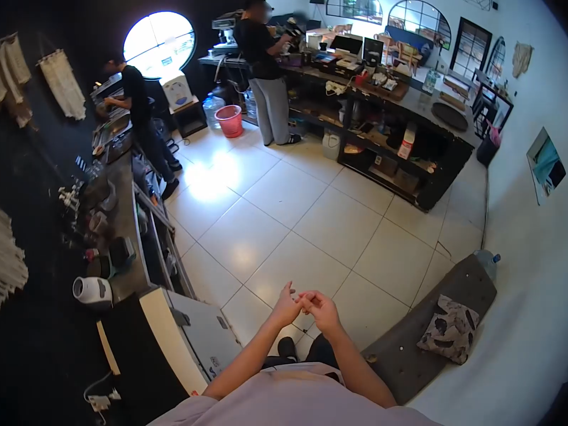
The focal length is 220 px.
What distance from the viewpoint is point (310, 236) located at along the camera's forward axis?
1695 millimetres

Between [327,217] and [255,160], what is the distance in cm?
95.2

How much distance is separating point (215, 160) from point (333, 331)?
2.136 meters

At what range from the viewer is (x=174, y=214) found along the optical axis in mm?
1906

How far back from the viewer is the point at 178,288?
1.363 meters

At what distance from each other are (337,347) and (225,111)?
8.143 ft

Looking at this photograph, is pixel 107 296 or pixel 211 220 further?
pixel 211 220

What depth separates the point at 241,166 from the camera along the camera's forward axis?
2159 mm

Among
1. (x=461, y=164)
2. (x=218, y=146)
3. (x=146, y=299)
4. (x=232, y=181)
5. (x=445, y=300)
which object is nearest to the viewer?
(x=146, y=299)

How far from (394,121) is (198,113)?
2.315m

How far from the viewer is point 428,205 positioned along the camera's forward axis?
5.327 feet

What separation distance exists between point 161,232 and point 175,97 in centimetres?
153.4

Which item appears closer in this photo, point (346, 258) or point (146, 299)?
point (146, 299)

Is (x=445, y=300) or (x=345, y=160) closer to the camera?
(x=445, y=300)

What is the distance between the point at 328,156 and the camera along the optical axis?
6.692 ft

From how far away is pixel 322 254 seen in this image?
1.634 meters

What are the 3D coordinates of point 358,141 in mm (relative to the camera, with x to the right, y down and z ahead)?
(703, -671, 1900)

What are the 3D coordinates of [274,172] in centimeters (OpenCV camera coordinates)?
(-8.7, -38.3, 204.0)

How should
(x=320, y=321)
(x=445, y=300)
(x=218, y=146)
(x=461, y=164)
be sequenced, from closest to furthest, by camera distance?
(x=320, y=321), (x=445, y=300), (x=461, y=164), (x=218, y=146)

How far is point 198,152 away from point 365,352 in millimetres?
2475

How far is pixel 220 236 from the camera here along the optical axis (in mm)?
1739

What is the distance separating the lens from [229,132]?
88.31 inches

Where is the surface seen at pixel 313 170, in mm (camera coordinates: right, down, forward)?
(275, -392, 1992)
